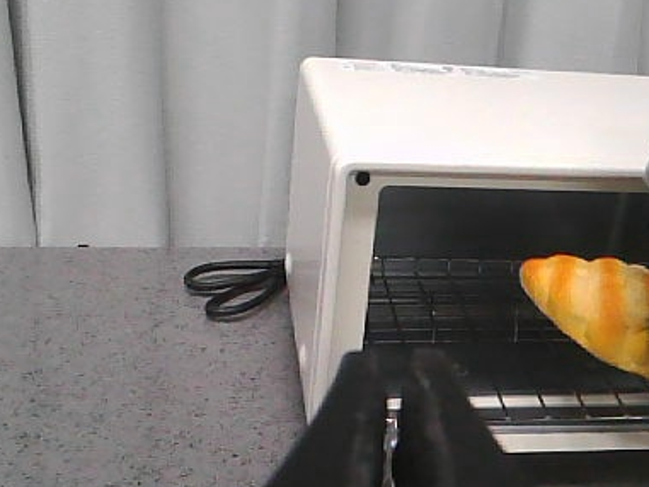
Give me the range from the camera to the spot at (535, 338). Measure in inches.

23.1 in

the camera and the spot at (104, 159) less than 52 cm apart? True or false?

False

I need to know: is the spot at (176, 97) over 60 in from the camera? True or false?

False

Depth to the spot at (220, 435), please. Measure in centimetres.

54.2 cm

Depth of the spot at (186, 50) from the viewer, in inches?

27.1 in

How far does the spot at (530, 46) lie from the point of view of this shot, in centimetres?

72.0 cm

